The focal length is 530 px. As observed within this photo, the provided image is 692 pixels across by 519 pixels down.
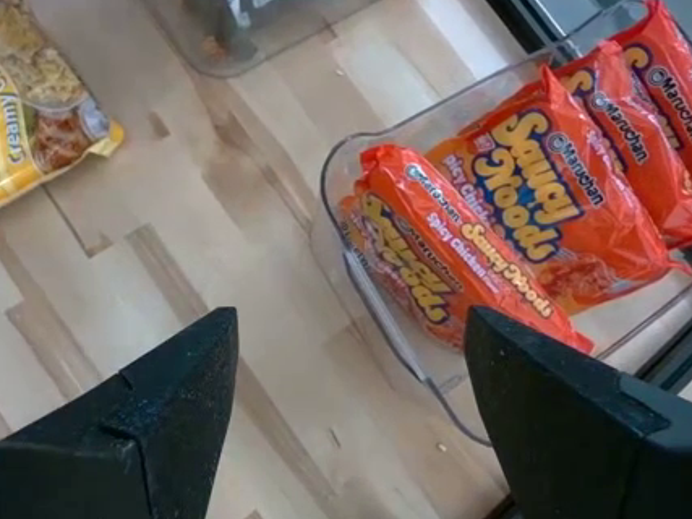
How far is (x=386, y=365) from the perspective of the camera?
0.349 meters

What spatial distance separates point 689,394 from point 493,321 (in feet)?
1.196

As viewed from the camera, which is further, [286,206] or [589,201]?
[286,206]

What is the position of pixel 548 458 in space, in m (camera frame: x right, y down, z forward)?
(0.029, 0.029, 0.080)

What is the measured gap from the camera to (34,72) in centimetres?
29.9

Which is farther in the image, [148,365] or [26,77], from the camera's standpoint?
[26,77]

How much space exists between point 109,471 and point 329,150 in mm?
328

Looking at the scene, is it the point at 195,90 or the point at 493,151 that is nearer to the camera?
the point at 493,151

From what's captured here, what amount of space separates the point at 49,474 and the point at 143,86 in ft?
1.153

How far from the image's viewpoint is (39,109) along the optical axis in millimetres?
295

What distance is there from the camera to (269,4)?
1.233ft

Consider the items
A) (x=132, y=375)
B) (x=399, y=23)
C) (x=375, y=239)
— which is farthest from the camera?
(x=399, y=23)

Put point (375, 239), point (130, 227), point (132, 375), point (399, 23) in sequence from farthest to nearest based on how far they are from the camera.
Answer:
point (399, 23) → point (130, 227) → point (375, 239) → point (132, 375)

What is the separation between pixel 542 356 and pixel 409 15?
0.375m

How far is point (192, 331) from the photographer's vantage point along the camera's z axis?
0.092m

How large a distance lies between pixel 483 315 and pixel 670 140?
27.8cm

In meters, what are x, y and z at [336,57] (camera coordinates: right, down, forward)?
(-0.008, -0.147, 0.381)

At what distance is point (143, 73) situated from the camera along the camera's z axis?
13.69 inches

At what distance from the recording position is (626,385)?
0.243ft

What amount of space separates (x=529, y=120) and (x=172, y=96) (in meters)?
0.228

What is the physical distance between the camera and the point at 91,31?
0.345m

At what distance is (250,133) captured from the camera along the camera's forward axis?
357 mm

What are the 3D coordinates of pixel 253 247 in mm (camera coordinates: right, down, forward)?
(-61, -8, 344)
